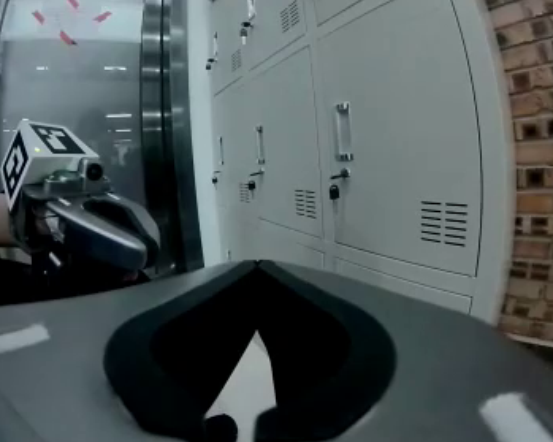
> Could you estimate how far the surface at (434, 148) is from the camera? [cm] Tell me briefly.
I'd estimate 28.9 centimeters.
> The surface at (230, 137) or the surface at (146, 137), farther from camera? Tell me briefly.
The surface at (146, 137) is the farther one.
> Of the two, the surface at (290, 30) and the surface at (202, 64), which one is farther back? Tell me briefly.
It would be the surface at (202, 64).
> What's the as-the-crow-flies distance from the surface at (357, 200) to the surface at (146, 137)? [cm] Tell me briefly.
About 91.8 centimeters apart.
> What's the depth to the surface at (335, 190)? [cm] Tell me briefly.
Around 44.8 centimeters.
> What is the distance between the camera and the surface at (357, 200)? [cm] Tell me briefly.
Depth: 42.3 centimeters.
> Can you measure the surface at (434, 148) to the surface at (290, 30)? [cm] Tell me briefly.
Looks like 41.3 centimeters.
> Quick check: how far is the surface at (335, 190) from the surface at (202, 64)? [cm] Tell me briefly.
Just about 77.2 centimeters.
